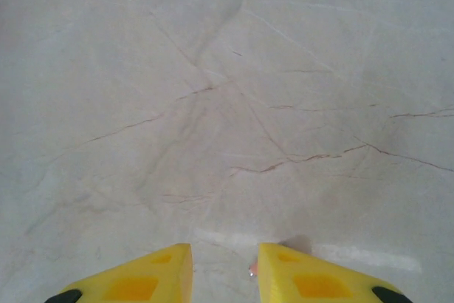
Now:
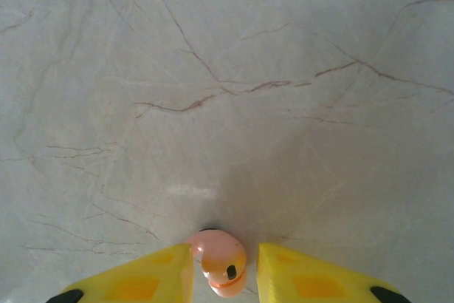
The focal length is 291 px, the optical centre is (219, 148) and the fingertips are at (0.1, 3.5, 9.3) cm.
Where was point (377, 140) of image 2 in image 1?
[383, 188]
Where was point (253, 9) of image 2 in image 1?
[306, 116]
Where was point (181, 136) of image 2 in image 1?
[261, 187]
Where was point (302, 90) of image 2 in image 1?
[336, 160]
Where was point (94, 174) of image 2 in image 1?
[195, 213]
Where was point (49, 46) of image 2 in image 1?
[172, 132]
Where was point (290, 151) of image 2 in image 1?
[331, 195]
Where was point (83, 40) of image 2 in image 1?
[197, 129]
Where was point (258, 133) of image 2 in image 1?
[311, 184]
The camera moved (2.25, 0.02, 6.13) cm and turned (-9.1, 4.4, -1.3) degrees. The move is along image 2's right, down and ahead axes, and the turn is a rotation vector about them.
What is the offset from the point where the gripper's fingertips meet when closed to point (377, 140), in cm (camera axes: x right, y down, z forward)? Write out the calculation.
Same point in image 1: (383, 188)
Lens distortion: small
Corrected for the turn = (383, 188) rotated by (9.1, -4.4, 1.3) degrees = (353, 144)
Shift in x = 353 - 377 = -24 px
Pixels from centre = 353 - 219 = 134 px
Depth = (focal length · move right - pixels from centre · move ahead) / shift = (291 · 2.25 - 134 · 6.13) / (-24) = (654.75 - 821.42) / (-24) = -166.67 / (-24) = 6.9 cm
Right of the camera = (x - centre x) · depth / focal length = (377 - 219) · 6.9 / 291 = 3.7 cm
Down from the camera = (y - centre y) · depth / focal length = (140 - 148) · 6.9 / 291 = -0.2 cm
Offset = (right, down, depth) - fingertips = (3.7, -0.2, 6.9) - (0.1, 3.5, 9.3) = (3.6, -3.7, -2.4) cm
Between the fingers? no
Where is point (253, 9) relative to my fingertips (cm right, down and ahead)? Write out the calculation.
Same point in image 1: (306, 116)
Lens distortion: small
Corrected for the turn = (306, 116) rotated by (9.1, -4.4, 1.3) degrees = (286, 71)
Shift in y = 71 - 9 = 62 px
Pixels from centre = 71 - 148 = -77 px
Depth = (focal length · move down - pixels from centre · move ahead) / shift = (291 · 0.02 - (-77) · 6.13) / 62 = (5.82 - (-472.01)) / 62 = 477.83 / 62 = 7.7 cm
Right of the camera = (x - centre x) · depth / focal length = (253 - 219) · 7.7 / 291 = 0.9 cm
Down from the camera = (y - centre y) · depth / focal length = (9 - 148) · 7.7 / 291 = -3.7 cm
Offset = (right, down, depth) - fingertips = (0.9, -3.7, 7.7) - (0.1, 3.5, 9.3) = (0.8, -7.2, -1.6) cm
Between the fingers? no
